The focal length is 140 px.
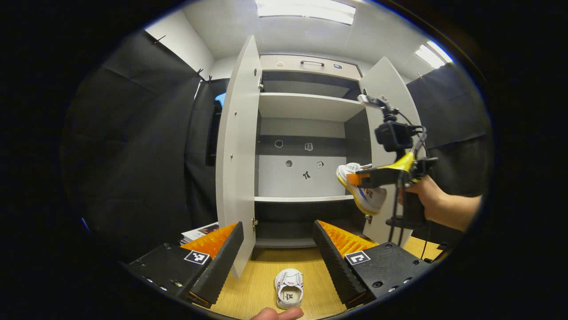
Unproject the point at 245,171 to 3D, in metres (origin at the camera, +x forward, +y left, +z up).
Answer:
(0.356, 0.096, -0.032)

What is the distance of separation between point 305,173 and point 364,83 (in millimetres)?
591

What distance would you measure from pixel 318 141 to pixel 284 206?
1.371 feet

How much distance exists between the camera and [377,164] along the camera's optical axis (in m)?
0.42

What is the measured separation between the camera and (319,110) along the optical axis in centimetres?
62.8

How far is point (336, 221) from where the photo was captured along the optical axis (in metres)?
0.60

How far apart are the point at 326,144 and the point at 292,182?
292 millimetres

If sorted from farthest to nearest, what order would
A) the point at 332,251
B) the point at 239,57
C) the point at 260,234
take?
the point at 260,234, the point at 239,57, the point at 332,251

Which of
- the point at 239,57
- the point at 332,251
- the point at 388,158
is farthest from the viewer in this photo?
the point at 388,158

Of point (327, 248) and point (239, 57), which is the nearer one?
point (327, 248)

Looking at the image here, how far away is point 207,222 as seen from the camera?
0.82 metres

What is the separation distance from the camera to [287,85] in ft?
2.11

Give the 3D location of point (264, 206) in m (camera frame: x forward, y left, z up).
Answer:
(0.657, 0.091, -0.250)

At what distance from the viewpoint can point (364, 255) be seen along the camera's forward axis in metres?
0.06

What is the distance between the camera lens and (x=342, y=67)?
51.5cm

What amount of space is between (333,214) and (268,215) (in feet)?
1.08

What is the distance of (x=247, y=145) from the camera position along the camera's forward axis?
37.7 centimetres

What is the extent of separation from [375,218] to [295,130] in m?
0.60

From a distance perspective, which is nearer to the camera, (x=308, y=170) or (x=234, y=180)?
(x=234, y=180)

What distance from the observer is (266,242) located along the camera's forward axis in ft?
1.38

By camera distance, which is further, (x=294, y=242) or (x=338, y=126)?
(x=338, y=126)

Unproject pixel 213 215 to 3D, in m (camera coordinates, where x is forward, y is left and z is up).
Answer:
(0.830, 0.479, -0.427)

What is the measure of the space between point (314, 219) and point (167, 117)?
109.7 centimetres
